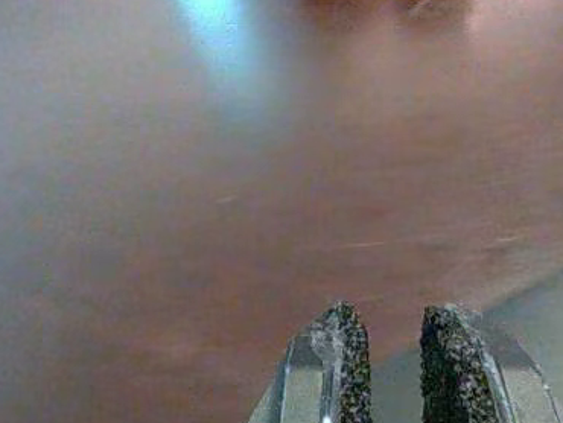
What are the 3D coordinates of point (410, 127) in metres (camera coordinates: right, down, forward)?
(0.042, -0.027, 0.204)

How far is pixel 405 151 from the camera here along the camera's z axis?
7.60 inches

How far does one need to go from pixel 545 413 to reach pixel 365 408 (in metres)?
0.022

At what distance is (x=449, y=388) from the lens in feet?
0.267

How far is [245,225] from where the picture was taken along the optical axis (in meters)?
0.183

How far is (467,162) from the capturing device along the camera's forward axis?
0.180 meters

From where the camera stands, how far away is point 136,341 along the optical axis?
15.5 centimetres

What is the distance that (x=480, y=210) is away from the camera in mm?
161

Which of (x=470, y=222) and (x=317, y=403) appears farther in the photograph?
(x=470, y=222)

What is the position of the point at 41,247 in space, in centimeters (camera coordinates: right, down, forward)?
(-7.7, 1.2, 20.9)

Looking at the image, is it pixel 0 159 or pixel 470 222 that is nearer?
pixel 470 222

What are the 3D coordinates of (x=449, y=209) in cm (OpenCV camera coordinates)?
(4.5, 0.0, 16.5)

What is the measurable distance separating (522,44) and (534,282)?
131 mm

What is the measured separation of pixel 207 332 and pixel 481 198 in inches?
3.15

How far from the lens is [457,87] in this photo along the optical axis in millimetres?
218

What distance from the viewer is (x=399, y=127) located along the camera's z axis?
0.676 ft

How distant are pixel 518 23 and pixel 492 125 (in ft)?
0.264

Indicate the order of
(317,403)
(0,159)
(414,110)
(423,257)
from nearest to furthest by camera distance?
(317,403)
(423,257)
(414,110)
(0,159)

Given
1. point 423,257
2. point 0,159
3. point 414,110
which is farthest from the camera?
point 0,159

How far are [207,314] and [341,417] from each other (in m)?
0.085

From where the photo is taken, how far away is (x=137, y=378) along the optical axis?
14.4cm

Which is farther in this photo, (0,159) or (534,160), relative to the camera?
(0,159)

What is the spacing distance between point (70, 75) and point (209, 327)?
0.224 metres
